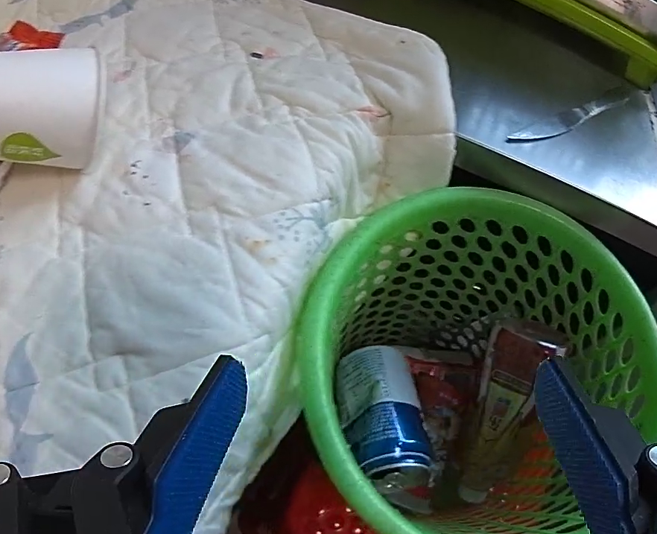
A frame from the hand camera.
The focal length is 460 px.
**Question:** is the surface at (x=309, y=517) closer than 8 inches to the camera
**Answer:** no

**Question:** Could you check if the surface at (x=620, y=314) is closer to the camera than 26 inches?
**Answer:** yes

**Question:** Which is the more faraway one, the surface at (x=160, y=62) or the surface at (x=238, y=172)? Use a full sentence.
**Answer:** When the surface at (x=160, y=62) and the surface at (x=238, y=172) are compared by camera distance, the farther is the surface at (x=160, y=62).

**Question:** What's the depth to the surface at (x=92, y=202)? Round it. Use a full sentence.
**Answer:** Looking through the camera, the surface at (x=92, y=202) is about 9 inches away.

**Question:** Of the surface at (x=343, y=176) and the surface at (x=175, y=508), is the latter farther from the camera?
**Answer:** no

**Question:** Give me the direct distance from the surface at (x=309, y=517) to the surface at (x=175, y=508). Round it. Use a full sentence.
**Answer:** In the real scene, the surface at (x=309, y=517) and the surface at (x=175, y=508) are separated by 16 inches, point to point.

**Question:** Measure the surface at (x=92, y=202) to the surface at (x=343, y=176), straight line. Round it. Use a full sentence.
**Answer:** distance from the surface at (x=92, y=202) to the surface at (x=343, y=176) is roughly 6 inches

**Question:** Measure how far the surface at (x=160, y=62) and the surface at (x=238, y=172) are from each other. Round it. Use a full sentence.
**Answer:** The surface at (x=160, y=62) and the surface at (x=238, y=172) sit about 5 inches from each other.

